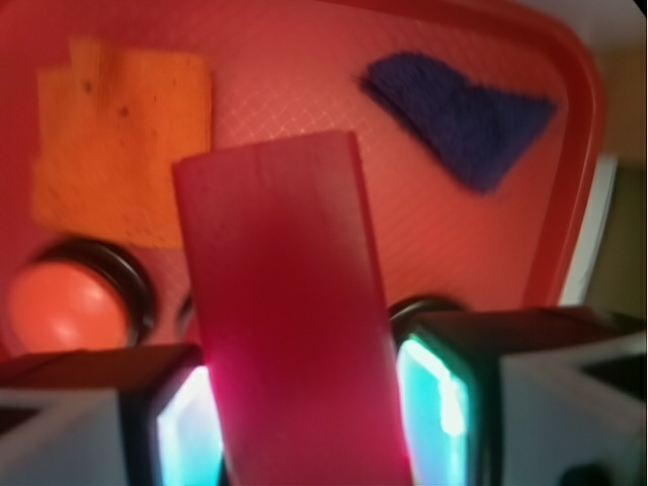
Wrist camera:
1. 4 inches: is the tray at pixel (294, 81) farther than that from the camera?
Yes.
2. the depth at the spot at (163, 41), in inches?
Around 7.4 inches.
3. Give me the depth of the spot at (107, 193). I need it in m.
Around 0.203 meters.
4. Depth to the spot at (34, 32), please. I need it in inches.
Around 7.2 inches.
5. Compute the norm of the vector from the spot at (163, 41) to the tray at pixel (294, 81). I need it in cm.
Around 8.1 centimeters.
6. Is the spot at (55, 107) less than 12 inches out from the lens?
Yes.
